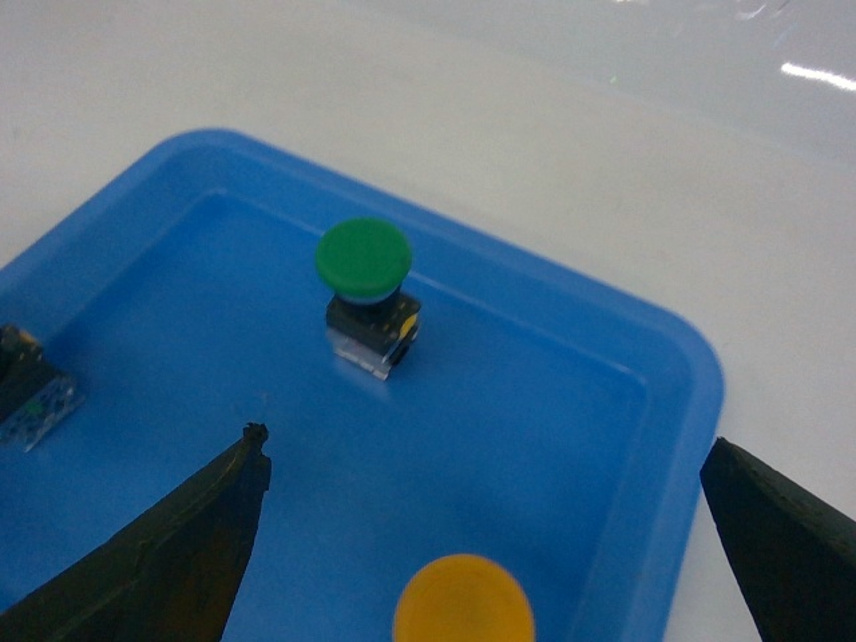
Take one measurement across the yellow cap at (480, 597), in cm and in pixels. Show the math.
True size: about 3.5 cm
Edges: (401, 597), (526, 597)
Size in the image = 526 - 401 = 125 px
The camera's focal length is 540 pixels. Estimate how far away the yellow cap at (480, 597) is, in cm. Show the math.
Distance from the camera = focal length * true size / size in the image = 540 * 3.5 / 125 = 15.1 cm
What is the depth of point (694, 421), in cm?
23.2
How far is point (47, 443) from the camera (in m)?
0.247
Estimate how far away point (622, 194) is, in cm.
35.0
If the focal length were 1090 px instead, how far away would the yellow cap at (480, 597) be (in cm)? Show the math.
Distance from the camera = focal length * true size / size in the image = 1090 * 3.5 / 125 = 30.5 cm
